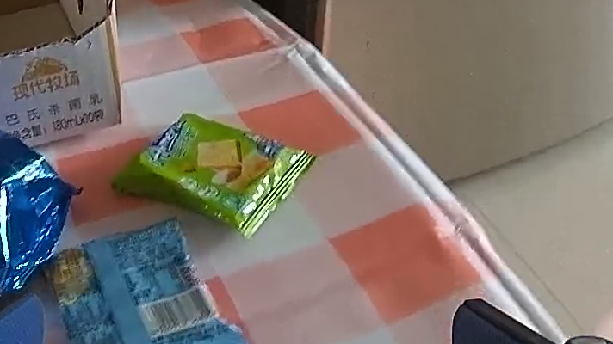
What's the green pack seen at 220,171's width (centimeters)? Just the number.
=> 7.6
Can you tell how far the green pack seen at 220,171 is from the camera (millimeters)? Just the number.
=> 322
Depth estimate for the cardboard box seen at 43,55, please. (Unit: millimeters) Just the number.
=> 318
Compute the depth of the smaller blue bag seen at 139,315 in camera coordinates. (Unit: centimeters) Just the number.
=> 25.1
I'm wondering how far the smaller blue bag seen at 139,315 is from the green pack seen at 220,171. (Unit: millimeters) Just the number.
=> 95
